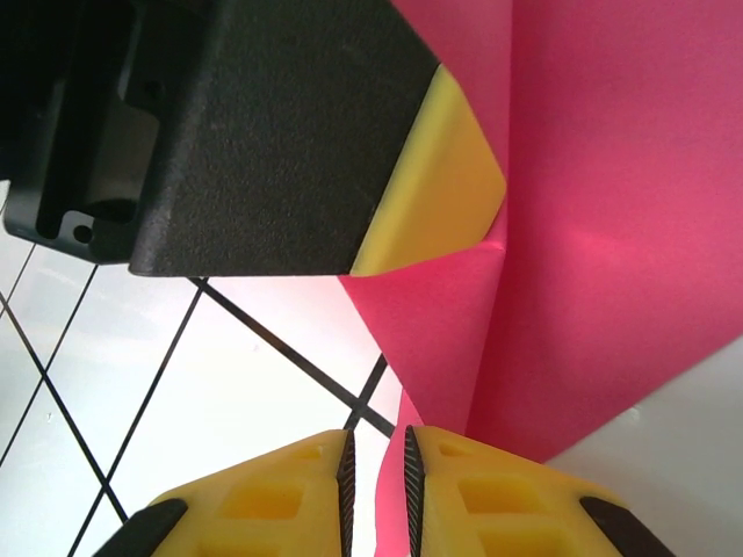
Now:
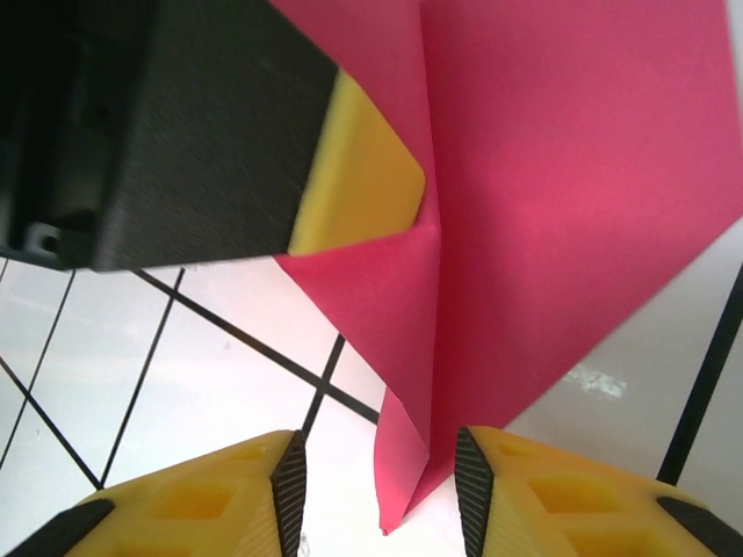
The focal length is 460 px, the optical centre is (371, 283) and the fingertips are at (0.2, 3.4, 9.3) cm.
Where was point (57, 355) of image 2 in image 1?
[78, 333]
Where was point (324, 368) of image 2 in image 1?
[361, 389]
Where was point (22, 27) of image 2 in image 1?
out of view
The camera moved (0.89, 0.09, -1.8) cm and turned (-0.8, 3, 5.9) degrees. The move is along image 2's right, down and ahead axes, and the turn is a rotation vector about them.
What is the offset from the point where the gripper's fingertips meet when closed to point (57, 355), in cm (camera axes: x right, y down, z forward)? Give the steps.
Same point in image 1: (78, 333)
Lens distortion: small
Without the rotation = (78, 333) rotated by (0.8, -3, -5.9) degrees = (50, 360)
Disparity in x = 50 − 57 = -7 px, too small to triangulate
Estimated depth ≈ 26.5 cm
Right of the camera ≈ -18.3 cm
Down from the camera ≈ 4.2 cm
Offset = (right, down, depth) − fingertips = (-18.3, 4.2, 26.5) − (0.2, 3.4, 9.3) = (-18.5, 0.8, 17.2) cm
Is that point where the fingertips would close? no
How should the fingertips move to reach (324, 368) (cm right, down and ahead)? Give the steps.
Same point in image 1: (361, 389)
Lens distortion: small
Without the rotation = (361, 389) rotated by (0.8, -3, -5.9) degrees = (348, 384)
Disparity in x = 348 − 324 = 24 px
Pixels from centre = 348 − 371 = -23 px
Depth = (focal length × move right − pixels from centre × move ahead) ÷ disparity = (460 × 0.89 − (-23) × (-1.8)) ÷ 24 = (409.4 − 41.4) ÷ 24 = 368 ÷ 24 = 15.3 cm
Right of the camera = (x − centre x) × depth ÷ focal length = (324 − 371) × 15.3 ÷ 460 = -1.6 cm
Down from the camera = (y − centre y) × depth ÷ focal length = (368 − 283) × 15.3 ÷ 460 = 2.8 cm
Offset = (right, down, depth) − fingertips = (-1.6, 2.8, 15.3) − (0.2, 3.4, 9.3) = (-1.8, -0.6, 6.0) cm
Is that point where the fingertips would close? no
